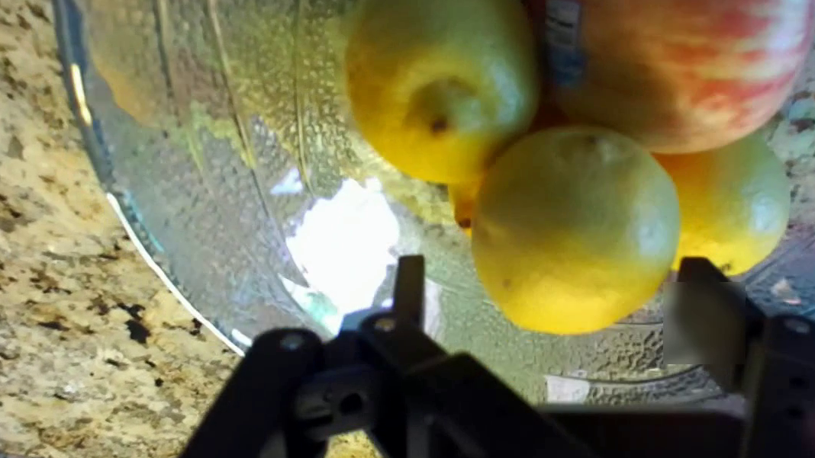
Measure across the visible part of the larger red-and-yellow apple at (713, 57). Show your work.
True span ≈ 6.4 cm
Edges: (549, 57), (804, 57)
Span in the image = 804 - 549 = 255 px
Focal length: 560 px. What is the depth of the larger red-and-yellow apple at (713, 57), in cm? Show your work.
Depth = focal length * true span / span in the image = 560 * 6.4 / 255 = 14.1 cm
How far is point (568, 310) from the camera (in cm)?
15.0
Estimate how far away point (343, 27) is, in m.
0.203
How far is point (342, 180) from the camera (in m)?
0.233
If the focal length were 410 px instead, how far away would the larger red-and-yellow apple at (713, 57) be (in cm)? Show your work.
Depth = focal length * true span / span in the image = 410 * 6.4 / 255 = 10.3 cm
